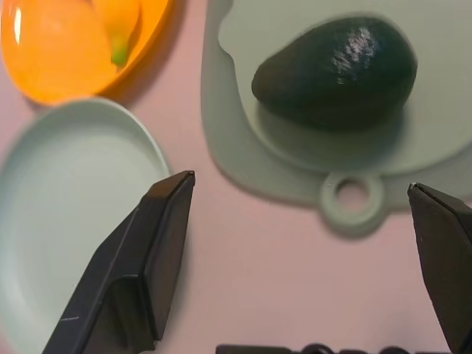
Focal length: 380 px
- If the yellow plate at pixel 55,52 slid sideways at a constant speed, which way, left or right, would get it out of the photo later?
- Right.
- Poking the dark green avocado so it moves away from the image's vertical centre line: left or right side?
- Left.
